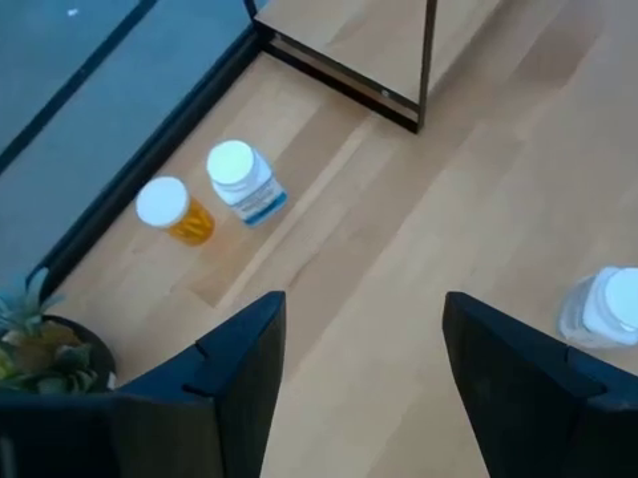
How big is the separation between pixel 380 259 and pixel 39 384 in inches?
10.89

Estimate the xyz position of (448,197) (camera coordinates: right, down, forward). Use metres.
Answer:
(0.118, -0.038, 0.390)

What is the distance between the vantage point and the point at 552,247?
36.1 centimetres

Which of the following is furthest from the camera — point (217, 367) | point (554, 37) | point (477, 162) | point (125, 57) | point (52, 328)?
point (125, 57)

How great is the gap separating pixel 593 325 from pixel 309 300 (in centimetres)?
21.7

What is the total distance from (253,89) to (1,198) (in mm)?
1513

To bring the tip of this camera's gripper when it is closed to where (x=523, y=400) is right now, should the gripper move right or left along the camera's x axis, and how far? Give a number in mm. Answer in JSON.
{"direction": "right", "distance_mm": 22}

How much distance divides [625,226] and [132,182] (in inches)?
18.03

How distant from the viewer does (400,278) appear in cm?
37.4

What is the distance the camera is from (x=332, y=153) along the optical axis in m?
0.424

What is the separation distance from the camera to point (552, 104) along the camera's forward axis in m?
0.400

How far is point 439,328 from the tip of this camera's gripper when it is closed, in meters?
0.268

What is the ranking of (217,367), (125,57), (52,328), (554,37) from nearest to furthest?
(217,367) → (52,328) → (554,37) → (125,57)

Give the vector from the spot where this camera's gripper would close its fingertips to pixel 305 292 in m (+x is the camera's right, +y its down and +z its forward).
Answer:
(-0.024, 0.028, 0.276)

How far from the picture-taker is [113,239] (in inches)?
17.11

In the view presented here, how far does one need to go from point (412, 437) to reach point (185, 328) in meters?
0.217

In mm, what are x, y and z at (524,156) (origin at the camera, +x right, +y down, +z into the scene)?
(188, -76, 389)

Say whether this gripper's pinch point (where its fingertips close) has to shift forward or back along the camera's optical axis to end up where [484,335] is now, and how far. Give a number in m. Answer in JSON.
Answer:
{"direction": "back", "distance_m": 0.028}

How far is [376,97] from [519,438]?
1.234 ft

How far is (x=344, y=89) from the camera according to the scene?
438 mm

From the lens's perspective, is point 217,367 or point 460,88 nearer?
point 217,367

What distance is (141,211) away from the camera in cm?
36.1

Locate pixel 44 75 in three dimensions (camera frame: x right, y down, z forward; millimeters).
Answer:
(-1079, -645, 1696)

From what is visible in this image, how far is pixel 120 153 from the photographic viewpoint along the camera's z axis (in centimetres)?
151.4

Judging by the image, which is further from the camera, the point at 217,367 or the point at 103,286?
the point at 103,286

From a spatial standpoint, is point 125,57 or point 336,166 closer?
point 336,166

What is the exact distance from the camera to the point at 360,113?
432 mm
